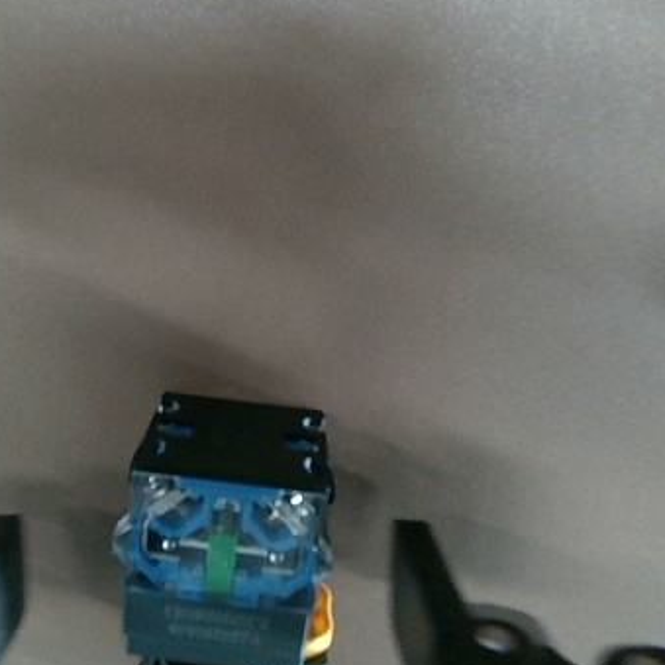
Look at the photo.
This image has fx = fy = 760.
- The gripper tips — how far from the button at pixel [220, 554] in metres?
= 0.039
